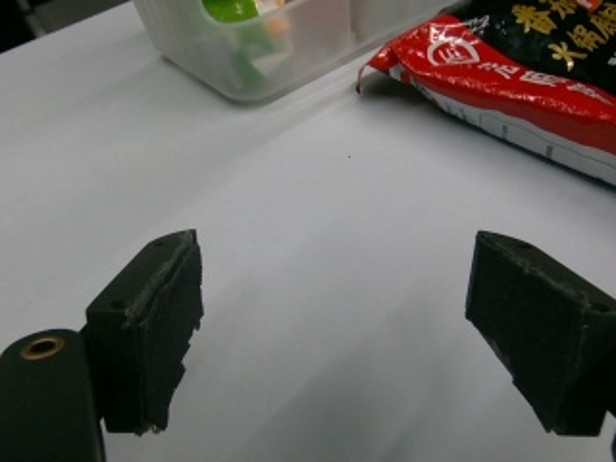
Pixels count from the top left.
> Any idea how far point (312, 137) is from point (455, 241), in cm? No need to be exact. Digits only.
9
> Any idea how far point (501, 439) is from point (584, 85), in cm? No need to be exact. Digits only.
16
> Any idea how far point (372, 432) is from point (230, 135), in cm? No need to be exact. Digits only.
17
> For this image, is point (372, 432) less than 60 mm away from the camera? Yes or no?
no
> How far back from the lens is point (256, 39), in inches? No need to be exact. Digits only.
9
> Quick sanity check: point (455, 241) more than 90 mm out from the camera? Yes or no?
yes
